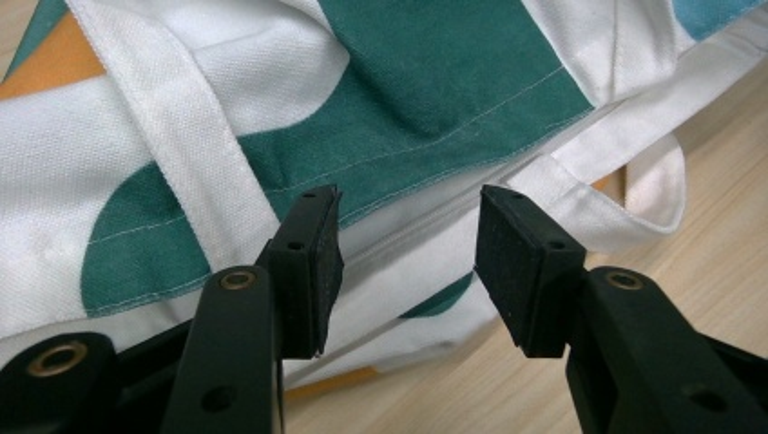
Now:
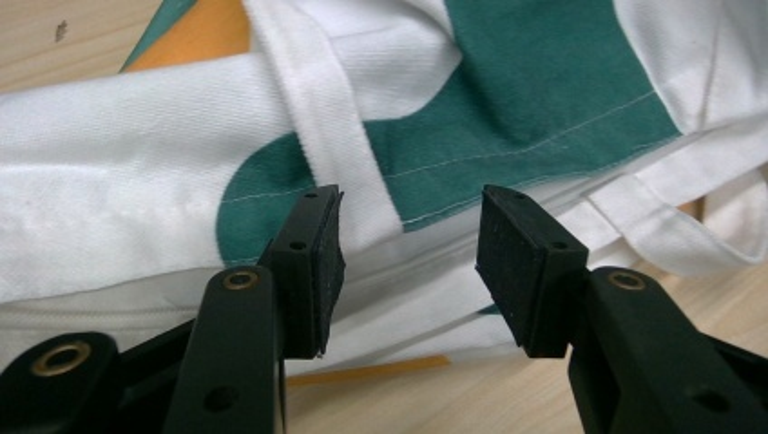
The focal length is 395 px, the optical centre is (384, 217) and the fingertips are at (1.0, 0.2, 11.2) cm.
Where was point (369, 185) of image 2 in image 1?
[252, 204]
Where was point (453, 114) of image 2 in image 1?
[353, 114]
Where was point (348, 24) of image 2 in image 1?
[223, 31]
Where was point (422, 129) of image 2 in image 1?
[319, 134]
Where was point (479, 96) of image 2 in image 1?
[376, 92]
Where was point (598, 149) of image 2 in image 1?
[511, 132]
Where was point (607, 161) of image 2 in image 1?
[520, 145]
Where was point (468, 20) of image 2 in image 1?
[348, 14]
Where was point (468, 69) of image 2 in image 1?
[357, 66]
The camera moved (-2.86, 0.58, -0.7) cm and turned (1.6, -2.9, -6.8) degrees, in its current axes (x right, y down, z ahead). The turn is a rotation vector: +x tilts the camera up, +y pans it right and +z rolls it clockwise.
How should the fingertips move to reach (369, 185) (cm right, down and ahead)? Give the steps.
Match in image 1: (252, 204)
Lens distortion: small
Corrected for the turn = (252, 204) rotated by (-1.6, 2.9, 6.8) degrees = (276, 201)
Shift in x = 276 - 369 = -93 px
Pixels from centre = 276 - 384 = -108 px
Depth = (focal length · move right - pixels from centre · move ahead) / shift = (395 · (-2.86) - (-108) · (-0.7)) / (-93) = (-1129.7 - 75.6) / (-93) = -1205.3 / (-93) = 13.0 cm
Right of the camera = (x - centre x) · depth / focal length = (369 - 384) · 13.0 / 395 = -0.5 cm
Down from the camera = (y - centre y) · depth / focal length = (185 - 217) · 13.0 / 395 = -1.1 cm
Offset = (right, down, depth) - fingertips = (-0.5, -1.1, 13.0) - (1.0, 0.2, 11.2) = (-1.5, -1.3, 1.8) cm
Would closing now pinch that exact spot? no
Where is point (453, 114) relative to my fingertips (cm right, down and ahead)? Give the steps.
Match in image 1: (353, 114)
Lens distortion: small
Corrected for the turn = (353, 114) rotated by (-1.6, 2.9, 6.8) degrees = (385, 124)
Shift in x = 385 - 453 = -68 px
Pixels from centre = 385 - 384 = 1 px
Depth = (focal length · move right - pixels from centre · move ahead) / shift = (395 · (-2.86) - 1 · (-0.7)) / (-68) = (-1129.7 - (-0.7)) / (-68) = -1129 / (-68) = 16.6 cm
Right of the camera = (x - centre x) · depth / focal length = (453 - 384) · 16.6 / 395 = 2.9 cm
Down from the camera = (y - centre y) · depth / focal length = (114 - 217) · 16.6 / 395 = -4.3 cm
Offset = (right, down, depth) - fingertips = (2.9, -4.3, 16.6) - (1.0, 0.2, 11.2) = (1.9, -4.5, 5.4) cm
Would closing now pinch that exact spot? no
